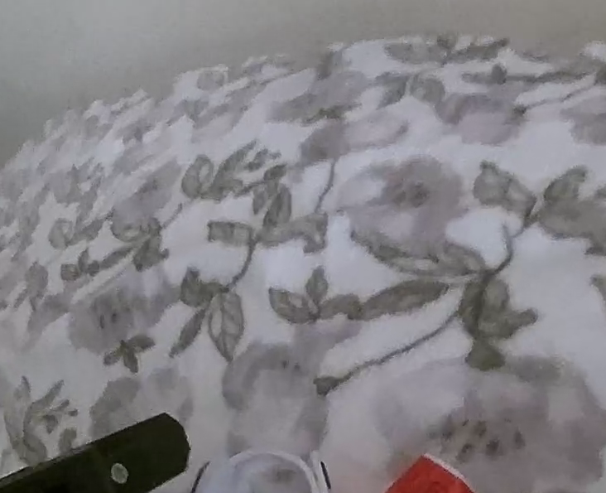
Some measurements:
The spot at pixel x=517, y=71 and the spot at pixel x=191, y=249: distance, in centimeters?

22.2 centimeters.

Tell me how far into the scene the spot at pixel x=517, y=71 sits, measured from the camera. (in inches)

11.5 inches.

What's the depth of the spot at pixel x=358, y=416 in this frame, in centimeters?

17.1 centimeters.

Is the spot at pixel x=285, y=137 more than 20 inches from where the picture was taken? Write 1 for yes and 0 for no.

0

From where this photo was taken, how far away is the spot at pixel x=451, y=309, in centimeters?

18.5 centimeters.

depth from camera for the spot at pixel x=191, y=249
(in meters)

0.282 meters.

